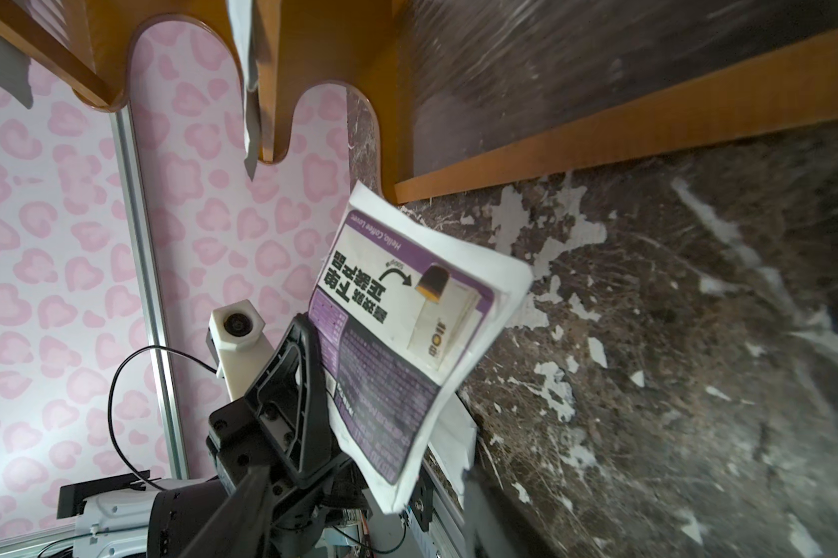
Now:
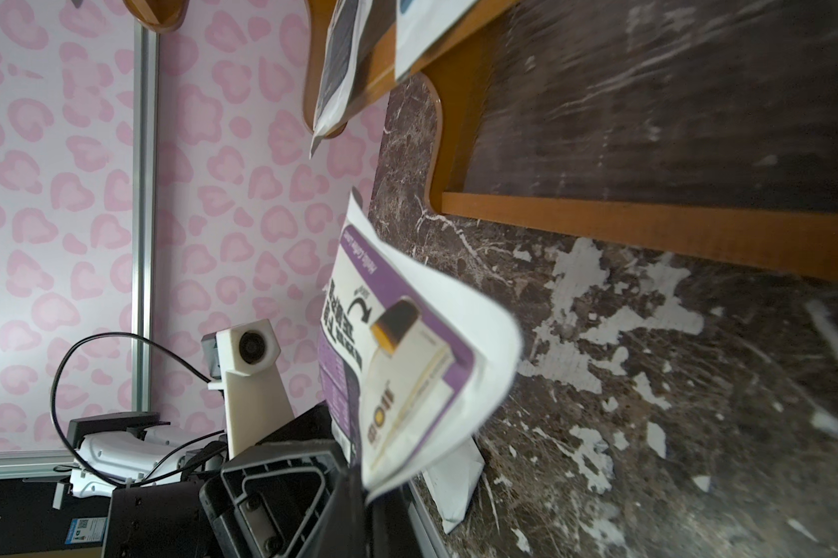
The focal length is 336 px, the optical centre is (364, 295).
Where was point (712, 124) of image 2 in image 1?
[572, 51]
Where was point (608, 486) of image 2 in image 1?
[572, 412]
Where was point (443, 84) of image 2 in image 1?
[370, 88]
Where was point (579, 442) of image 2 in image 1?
[543, 377]
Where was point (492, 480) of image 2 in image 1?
[489, 442]
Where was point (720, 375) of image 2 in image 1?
[628, 273]
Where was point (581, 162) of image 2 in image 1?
[490, 120]
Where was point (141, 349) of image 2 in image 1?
[168, 402]
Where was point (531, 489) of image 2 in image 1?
[518, 439]
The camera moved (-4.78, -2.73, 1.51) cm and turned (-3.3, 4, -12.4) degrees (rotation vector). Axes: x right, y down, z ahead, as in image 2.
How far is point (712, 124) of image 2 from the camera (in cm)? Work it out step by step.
Same point in image 1: (572, 51)
Lens distortion: small, but non-square pixels can throw off triangulation
Depth by eye ~ 16.2 cm
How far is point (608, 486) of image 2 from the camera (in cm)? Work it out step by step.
Same point in image 1: (572, 412)
Lens distortion: small, but non-square pixels can throw off triangulation
Depth by eye ~ 19.2 cm
